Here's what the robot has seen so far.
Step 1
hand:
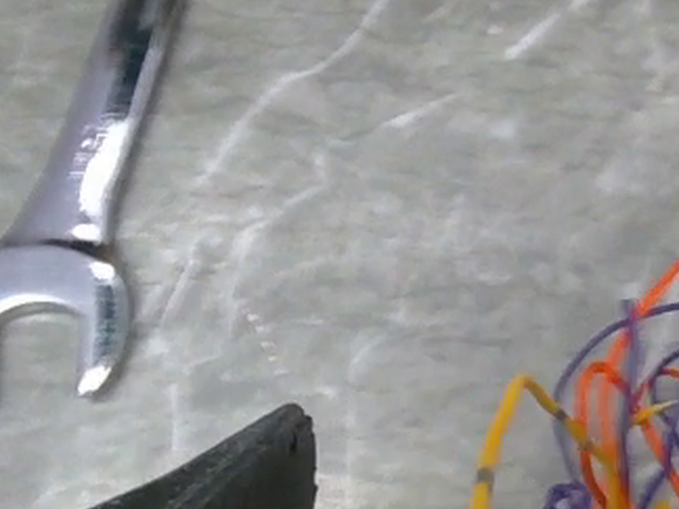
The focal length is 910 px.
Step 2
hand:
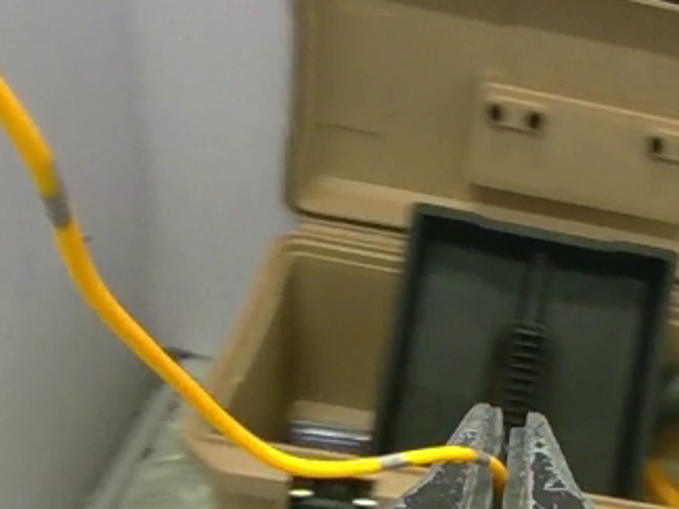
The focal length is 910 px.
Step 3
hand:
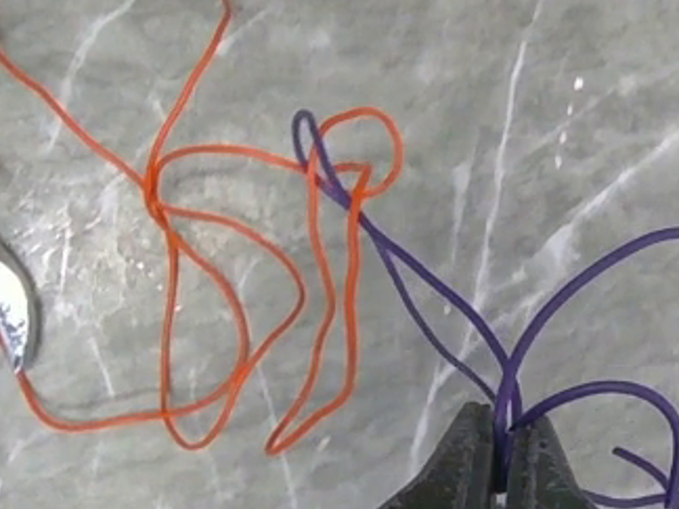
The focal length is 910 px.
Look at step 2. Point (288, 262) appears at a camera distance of 70.9 centimetres.
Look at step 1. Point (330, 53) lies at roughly 29.7 centimetres from the camera.
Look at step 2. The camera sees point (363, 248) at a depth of 71.4 centimetres.
